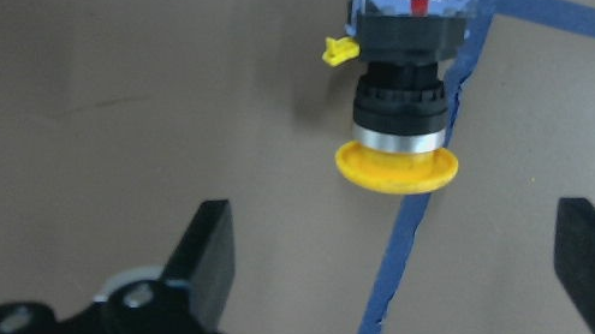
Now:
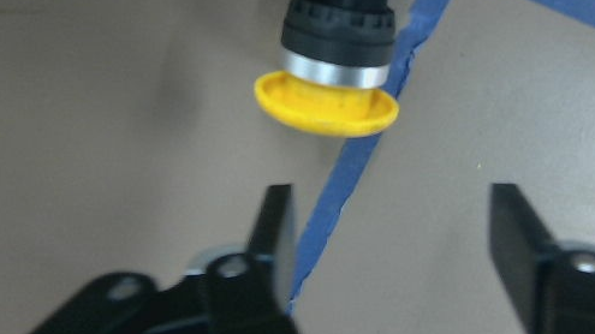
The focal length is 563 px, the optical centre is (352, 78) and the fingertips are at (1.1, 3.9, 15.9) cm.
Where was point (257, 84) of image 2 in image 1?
[338, 156]
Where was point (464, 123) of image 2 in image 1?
[514, 142]
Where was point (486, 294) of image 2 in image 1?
[551, 298]
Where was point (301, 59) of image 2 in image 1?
[373, 134]
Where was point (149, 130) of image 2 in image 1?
[247, 199]
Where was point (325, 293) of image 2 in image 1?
[408, 312]
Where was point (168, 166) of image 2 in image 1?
[265, 228]
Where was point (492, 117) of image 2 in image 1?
[538, 134]
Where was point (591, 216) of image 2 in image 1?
out of view
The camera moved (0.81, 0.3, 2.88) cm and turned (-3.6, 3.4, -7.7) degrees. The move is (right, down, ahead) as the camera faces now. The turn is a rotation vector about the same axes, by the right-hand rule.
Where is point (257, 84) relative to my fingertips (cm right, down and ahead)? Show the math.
Match in image 1: (338, 156)
Lens distortion: small
Without the rotation = (338, 156) rotated by (3.6, -3.4, 7.7) degrees = (297, 116)
Disparity in x = 297 − 257 = 40 px
Pixels from centre = 297 − 352 = -55 px
Depth = (focal length × move right − pixels from centre × move ahead) ÷ disparity = (563 × 0.81 − (-55) × 2.88) ÷ 40 = (456.03 − (-158.4)) ÷ 40 = 614.43 ÷ 40 = 15.4 cm
Right of the camera = (x − centre x) × depth ÷ focal length = (257 − 352) × 15.4 ÷ 563 = -2.6 cm
Down from the camera = (y − centre y) × depth ÷ focal length = (84 − 78) × 15.4 ÷ 563 = 0.2 cm
From the fingertips = (right, down, depth) − fingertips = (-2.6, 0.2, 15.4) − (1.1, 3.9, 15.9) = (-3.7, -3.7, -0.5) cm
Between the fingers? no
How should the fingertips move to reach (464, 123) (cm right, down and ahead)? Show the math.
Match in image 1: (514, 142)
Lens distortion: small
Without the rotation = (514, 142) rotated by (3.6, -3.4, 7.7) degrees = (470, 124)
Disparity in x = 470 − 464 = 6 px, too small to triangulate
Depth ≈ 18.9 cm
Right of the camera = (x − centre x) × depth ÷ focal length = (464 − 352) × 18.9 ÷ 563 = 3.8 cm
Down from the camera = (y − centre y) × depth ÷ focal length = (123 − 78) × 18.9 ÷ 563 = 1.5 cm
From the fingertips = (right, down, depth) − fingertips = (3.8, 1.5, 18.9) − (1.1, 3.9, 15.9) = (2.7, -2.4, 3.0) cm
Between the fingers? no
